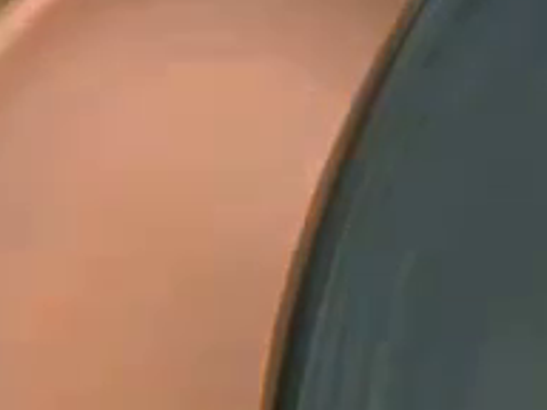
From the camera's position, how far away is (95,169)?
192 millimetres

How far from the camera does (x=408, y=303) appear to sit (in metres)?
0.121

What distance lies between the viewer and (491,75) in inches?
4.73

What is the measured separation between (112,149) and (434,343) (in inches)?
3.72

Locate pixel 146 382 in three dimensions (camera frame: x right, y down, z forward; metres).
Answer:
(-0.028, 0.039, 0.198)

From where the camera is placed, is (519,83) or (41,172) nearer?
(519,83)

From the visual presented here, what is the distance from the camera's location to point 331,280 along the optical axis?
0.114 meters

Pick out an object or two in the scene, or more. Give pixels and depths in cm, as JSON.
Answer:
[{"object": "pink plate", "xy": [69, 283], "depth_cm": 18.9}]

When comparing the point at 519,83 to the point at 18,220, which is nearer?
the point at 519,83

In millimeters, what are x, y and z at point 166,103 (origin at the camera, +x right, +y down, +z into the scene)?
(-23, -21, 199)

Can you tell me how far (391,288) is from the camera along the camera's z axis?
0.394 feet

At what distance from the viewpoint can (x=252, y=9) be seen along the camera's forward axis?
0.203m

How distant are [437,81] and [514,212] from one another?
0.071ft

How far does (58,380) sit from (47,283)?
0.020 metres

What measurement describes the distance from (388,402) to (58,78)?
96 millimetres

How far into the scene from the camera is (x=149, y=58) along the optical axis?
0.193m

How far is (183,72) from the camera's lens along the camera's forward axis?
0.655ft
